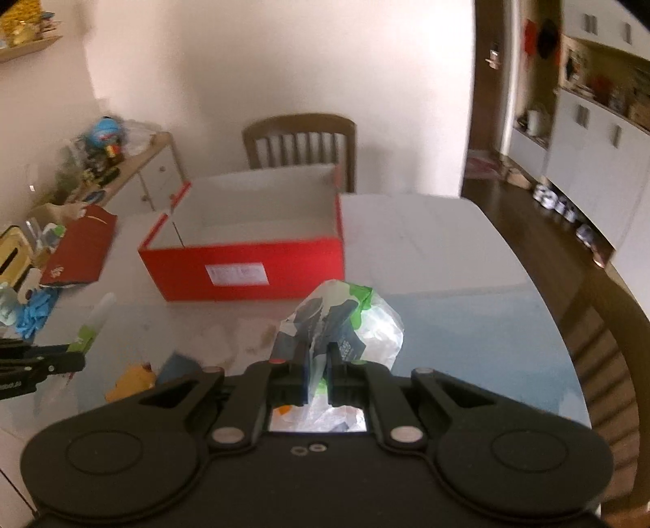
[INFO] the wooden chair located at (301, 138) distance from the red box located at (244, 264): 94.1 centimetres
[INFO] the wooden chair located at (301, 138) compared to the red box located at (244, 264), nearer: the red box
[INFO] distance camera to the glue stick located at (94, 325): 22.6 centimetres
